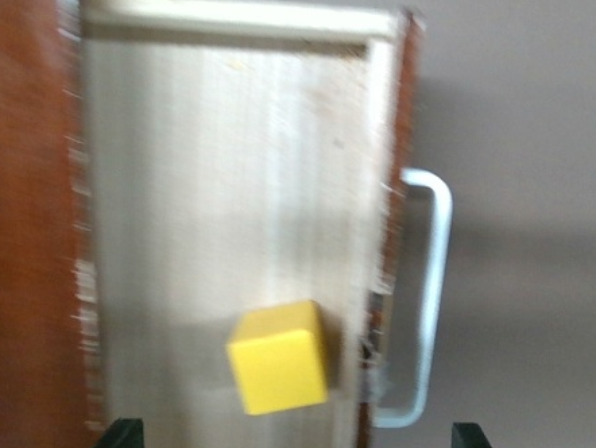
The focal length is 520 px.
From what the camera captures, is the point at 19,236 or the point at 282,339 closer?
the point at 19,236

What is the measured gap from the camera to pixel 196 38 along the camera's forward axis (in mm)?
312

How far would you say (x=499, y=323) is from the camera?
458 mm

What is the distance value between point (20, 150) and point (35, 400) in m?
0.13

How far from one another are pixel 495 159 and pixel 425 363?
196mm

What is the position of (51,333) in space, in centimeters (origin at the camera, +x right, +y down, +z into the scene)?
(-12.4, 5.6, 27.1)

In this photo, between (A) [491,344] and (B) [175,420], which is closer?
(B) [175,420]

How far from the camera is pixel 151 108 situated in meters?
0.33

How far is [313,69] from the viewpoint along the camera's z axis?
31.6cm

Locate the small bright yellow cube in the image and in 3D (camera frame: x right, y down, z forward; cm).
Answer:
(282, 356), at (-0.9, 7.8, 30.8)

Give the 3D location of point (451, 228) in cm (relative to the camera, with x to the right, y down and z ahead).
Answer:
(13.3, 0.4, 44.4)

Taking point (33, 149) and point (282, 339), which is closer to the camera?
point (33, 149)

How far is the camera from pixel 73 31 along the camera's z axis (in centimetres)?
23.7

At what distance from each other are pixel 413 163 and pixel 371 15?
0.644 feet

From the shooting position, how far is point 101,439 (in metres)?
0.14

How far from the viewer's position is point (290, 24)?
0.26m

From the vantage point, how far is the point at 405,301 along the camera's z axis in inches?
18.27
